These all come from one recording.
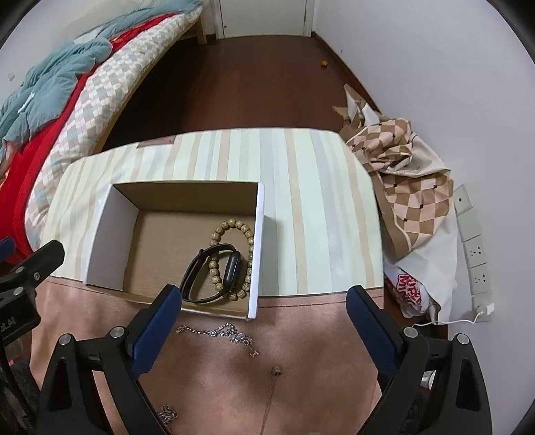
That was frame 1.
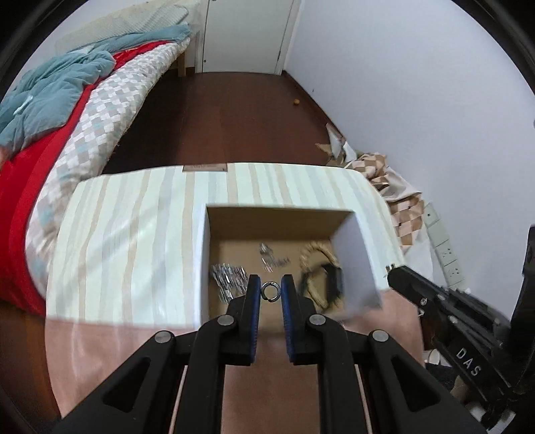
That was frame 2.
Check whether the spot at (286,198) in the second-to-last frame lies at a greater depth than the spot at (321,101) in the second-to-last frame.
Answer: No.
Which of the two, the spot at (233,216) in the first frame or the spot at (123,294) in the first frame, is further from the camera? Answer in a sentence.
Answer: The spot at (233,216) in the first frame is the farther one.
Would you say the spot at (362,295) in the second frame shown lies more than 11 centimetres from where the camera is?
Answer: Yes.
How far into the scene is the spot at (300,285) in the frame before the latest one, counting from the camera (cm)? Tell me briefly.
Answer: 22.1 centimetres, roughly.
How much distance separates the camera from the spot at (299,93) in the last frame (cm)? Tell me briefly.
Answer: Approximately 155.4 centimetres.
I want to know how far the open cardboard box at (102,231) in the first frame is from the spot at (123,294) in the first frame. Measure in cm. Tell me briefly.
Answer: About 7.2 centimetres, straight-line.
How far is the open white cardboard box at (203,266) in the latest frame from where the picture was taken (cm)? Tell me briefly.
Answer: Roughly 17.8 centimetres.
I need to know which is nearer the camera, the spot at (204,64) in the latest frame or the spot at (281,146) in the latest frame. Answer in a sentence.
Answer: The spot at (281,146) in the latest frame is in front.
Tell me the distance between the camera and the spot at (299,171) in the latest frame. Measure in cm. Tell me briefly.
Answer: About 34.7 centimetres.
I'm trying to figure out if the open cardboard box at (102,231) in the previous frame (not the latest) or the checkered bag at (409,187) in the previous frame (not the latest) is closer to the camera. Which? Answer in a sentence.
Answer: I'd say the open cardboard box.
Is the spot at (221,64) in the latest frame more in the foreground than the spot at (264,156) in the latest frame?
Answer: No.
